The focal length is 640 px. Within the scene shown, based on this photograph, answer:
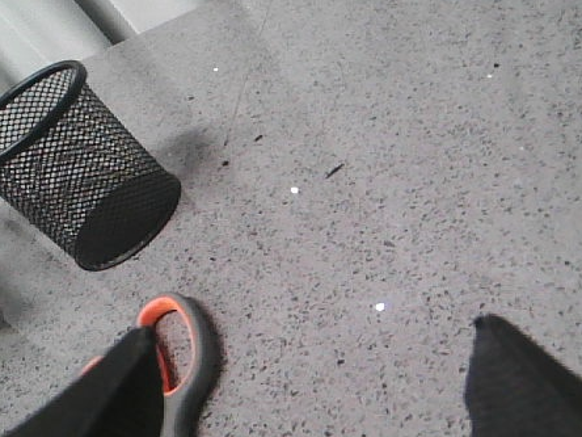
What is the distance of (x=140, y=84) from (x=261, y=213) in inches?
10.44

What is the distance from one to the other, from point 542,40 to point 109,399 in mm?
311

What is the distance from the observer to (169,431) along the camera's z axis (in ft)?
0.91

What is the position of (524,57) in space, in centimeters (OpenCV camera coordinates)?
(12.2, -8.4, 32.8)

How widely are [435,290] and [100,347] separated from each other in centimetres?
18.7

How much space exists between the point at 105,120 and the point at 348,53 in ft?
0.54

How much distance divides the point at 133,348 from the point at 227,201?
28.0 centimetres

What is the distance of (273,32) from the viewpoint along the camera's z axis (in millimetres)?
506

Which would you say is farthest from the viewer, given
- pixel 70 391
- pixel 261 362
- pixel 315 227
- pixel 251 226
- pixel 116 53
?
pixel 116 53

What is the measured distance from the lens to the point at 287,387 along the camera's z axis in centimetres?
26.6

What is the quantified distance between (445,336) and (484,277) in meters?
0.03

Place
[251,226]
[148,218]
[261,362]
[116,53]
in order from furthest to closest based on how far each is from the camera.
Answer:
1. [116,53]
2. [148,218]
3. [251,226]
4. [261,362]

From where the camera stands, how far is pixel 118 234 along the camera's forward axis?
1.279 feet

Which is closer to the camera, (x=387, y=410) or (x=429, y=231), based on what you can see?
(x=387, y=410)

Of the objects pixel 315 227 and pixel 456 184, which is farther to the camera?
pixel 315 227

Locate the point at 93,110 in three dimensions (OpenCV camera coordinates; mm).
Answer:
(-111, -61, 365)

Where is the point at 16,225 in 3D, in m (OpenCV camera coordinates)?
(-0.207, 0.005, 0.499)

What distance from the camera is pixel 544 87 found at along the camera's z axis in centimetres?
30.6

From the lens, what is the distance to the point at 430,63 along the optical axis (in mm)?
369

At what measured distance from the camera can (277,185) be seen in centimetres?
36.6

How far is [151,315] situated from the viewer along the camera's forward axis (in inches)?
13.26

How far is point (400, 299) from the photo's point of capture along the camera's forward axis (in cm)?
26.6

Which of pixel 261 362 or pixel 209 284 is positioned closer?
pixel 261 362
